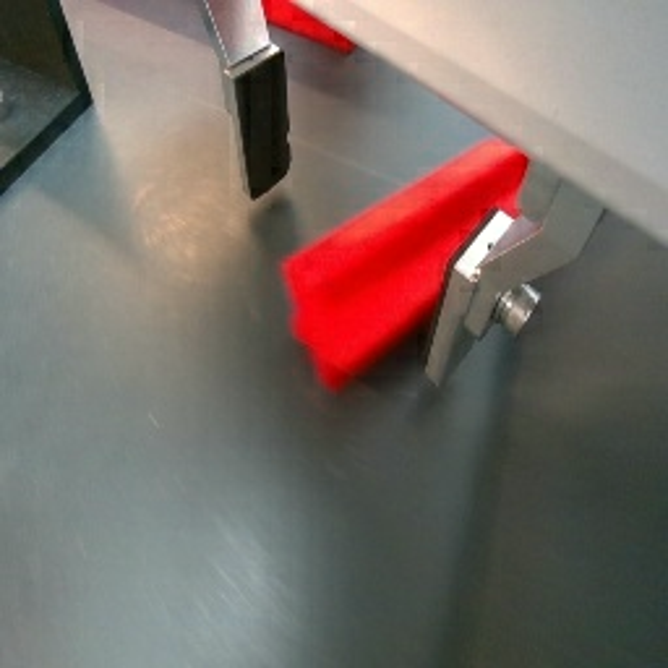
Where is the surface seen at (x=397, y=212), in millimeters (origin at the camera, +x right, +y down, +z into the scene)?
(24, -30, 136)

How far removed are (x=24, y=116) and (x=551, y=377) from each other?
233mm

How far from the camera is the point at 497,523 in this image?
0.398ft

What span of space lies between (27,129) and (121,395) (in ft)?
0.37

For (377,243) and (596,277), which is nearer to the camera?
(377,243)

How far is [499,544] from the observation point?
119 mm

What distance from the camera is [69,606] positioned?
10.7cm

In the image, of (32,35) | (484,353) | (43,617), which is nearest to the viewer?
(43,617)

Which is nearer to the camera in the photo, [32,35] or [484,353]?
[484,353]

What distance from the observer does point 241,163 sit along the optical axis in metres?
0.17

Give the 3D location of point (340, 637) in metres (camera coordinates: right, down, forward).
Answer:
(0.004, 0.060, 0.107)

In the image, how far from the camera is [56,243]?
15.9cm

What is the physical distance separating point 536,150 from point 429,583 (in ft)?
0.29

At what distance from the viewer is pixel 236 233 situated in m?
0.17

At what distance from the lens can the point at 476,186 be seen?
155 mm

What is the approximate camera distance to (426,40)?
7.0 cm

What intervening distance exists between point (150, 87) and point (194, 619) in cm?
18.9

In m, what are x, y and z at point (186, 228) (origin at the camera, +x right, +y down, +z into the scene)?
(-0.057, -0.032, 0.166)

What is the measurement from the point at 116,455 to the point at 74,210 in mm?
88

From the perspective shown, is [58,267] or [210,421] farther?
[58,267]

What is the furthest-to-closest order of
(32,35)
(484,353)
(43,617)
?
(32,35) → (484,353) → (43,617)

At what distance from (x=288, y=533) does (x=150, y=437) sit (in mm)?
49

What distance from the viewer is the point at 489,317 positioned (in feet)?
0.36
